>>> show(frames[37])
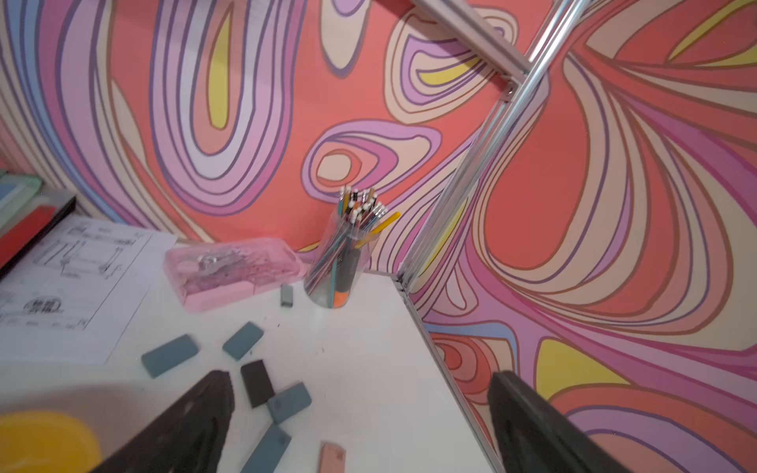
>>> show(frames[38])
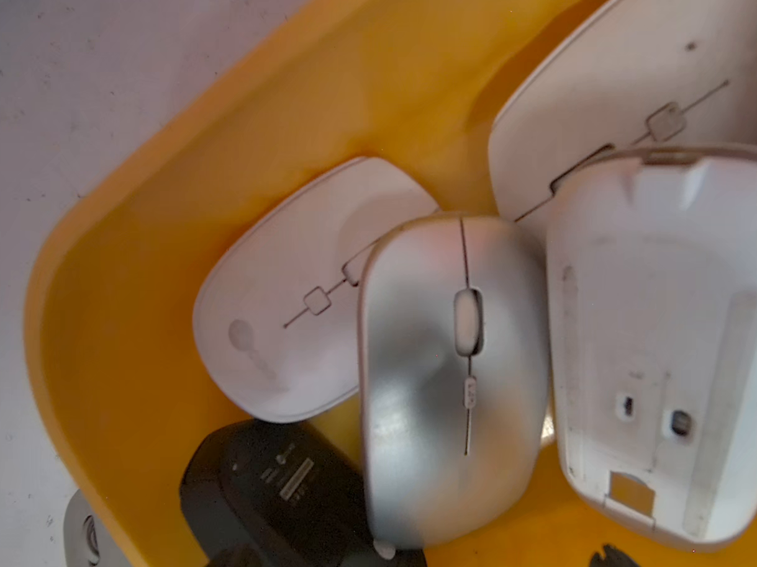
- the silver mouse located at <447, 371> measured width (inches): 2
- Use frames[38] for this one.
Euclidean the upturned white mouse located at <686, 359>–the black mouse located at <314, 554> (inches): 4
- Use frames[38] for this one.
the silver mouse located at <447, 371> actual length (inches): 4
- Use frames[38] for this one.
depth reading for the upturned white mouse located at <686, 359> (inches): 4
